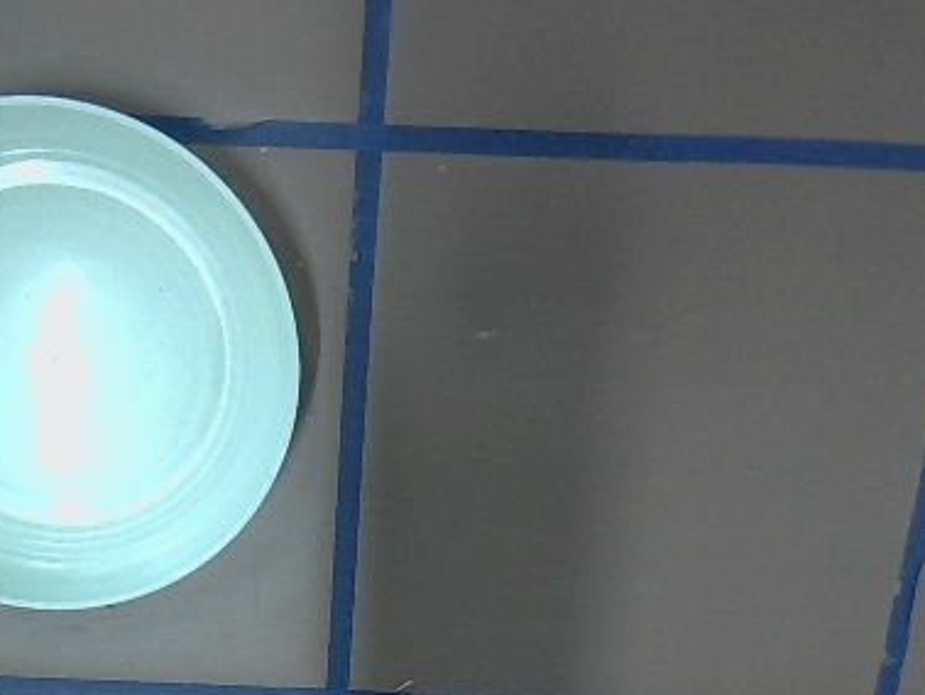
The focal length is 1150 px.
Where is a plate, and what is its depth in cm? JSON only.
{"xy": [45, 336], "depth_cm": 45.2}
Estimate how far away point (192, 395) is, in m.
0.457
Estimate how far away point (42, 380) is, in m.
0.457
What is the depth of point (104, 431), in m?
0.462
